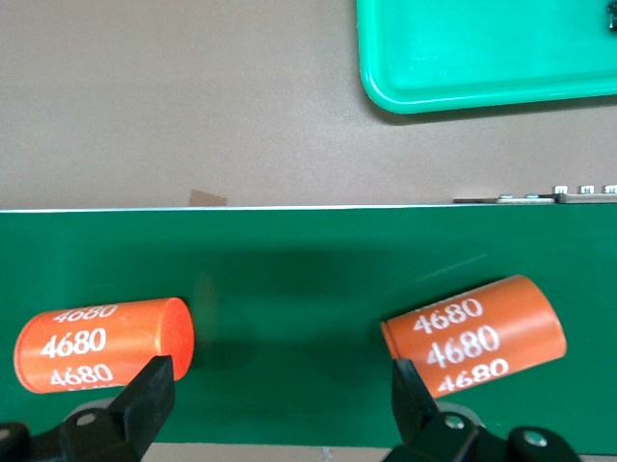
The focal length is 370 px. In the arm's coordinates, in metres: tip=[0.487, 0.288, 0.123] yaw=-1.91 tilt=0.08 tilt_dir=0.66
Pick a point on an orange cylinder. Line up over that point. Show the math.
Orange cylinder: pixel (494, 331)
Going straight down, the gripper lands at: (299, 325)
Error right in the image: about 0.097 m
Error up in the image: about 0.010 m
Image right, in the arm's axes = (cos(yaw), sin(yaw)) = (cos(-1.91), sin(-1.91)) = (-0.333, -0.943)
Image up, in the arm's axes = (-sin(yaw), cos(yaw)) = (0.943, -0.333)
Move = error right * image right + error up * image up = 0.097 * (-0.333, -0.943) + 0.010 * (0.943, -0.333) = (-0.023, -0.095) m
Target = tip + move = (0.487, 0.288) + (-0.023, -0.095) = (0.464, 0.193) m
Length of the move = sqrt((-0.023)^2 + (-0.095)^2) = 0.098 m
Lined up to begin with (within 0.02 m)? 0.098 >= 0.02, so no
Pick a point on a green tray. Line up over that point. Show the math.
Green tray: pixel (442, 55)
Going straight down, the gripper lands at: (299, 325)
Error right in the image: about 0.099 m
Error up in the image: about 0.179 m
Image right, in the arm's axes = (cos(yaw), sin(yaw)) = (cos(-1.91), sin(-1.91)) = (-0.333, -0.943)
Image up, in the arm's axes = (-sin(yaw), cos(yaw)) = (0.943, -0.333)
Move = error right * image right + error up * image up = 0.099 * (-0.333, -0.943) + 0.179 * (0.943, -0.333) = (0.136, -0.153) m
Target = tip + move = (0.487, 0.288) + (0.136, -0.153) = (0.623, 0.135) m
Length of the move = sqrt(0.136^2 + (-0.153)^2) = 0.205 m
Lined up to begin with (within 0.02 m)? 0.205 >= 0.02, so no
